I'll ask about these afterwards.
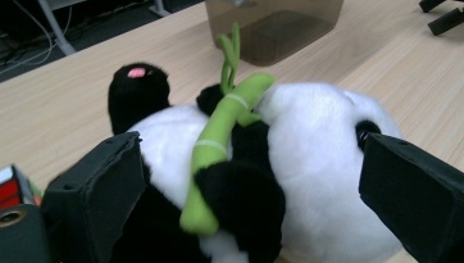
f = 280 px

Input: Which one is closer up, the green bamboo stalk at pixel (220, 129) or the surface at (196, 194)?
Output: the surface at (196, 194)
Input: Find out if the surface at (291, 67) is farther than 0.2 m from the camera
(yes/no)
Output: yes
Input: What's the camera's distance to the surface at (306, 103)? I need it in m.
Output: 0.164 m
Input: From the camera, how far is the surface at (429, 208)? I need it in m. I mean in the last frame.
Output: 0.069 m
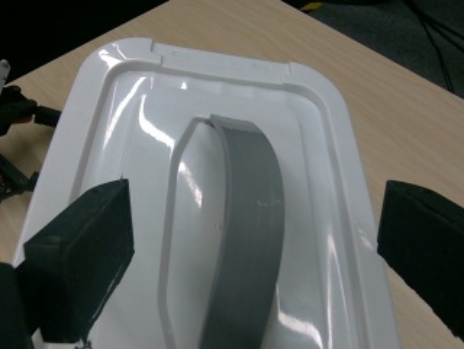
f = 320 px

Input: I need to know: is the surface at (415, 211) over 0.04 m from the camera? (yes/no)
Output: yes
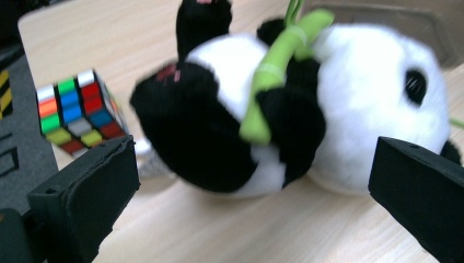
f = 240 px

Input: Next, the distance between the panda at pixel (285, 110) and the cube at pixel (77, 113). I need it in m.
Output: 0.179 m
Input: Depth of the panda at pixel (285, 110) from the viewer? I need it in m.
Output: 0.124 m
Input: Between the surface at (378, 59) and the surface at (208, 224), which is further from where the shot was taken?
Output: the surface at (208, 224)
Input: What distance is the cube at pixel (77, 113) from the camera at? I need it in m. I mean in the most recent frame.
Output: 0.203 m
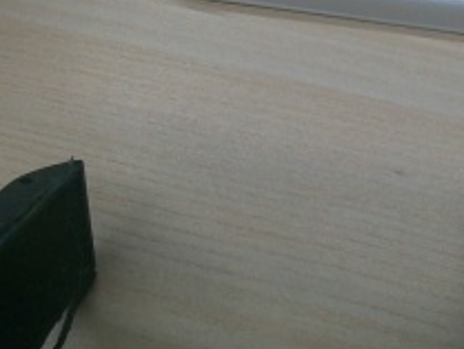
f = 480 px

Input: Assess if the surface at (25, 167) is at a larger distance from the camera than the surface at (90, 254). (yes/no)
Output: yes
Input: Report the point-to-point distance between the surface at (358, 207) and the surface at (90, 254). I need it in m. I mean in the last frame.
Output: 0.055 m
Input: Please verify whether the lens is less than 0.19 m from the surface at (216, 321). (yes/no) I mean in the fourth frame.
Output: yes
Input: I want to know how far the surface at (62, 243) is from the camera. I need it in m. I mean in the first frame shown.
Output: 0.062 m
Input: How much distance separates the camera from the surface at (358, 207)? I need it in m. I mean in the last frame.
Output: 0.104 m
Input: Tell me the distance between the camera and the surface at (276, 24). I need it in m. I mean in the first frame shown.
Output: 0.358 m
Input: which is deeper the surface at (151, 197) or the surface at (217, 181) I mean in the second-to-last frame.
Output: the surface at (151, 197)
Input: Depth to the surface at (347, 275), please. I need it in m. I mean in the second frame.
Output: 0.162 m
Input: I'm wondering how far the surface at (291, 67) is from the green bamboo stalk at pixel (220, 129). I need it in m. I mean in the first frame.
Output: 0.282 m
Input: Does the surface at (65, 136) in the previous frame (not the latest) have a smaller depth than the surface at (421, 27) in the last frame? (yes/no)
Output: no
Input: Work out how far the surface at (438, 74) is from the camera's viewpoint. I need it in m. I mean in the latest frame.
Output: 0.117 m
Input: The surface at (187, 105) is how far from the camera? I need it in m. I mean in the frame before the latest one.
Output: 0.116 m
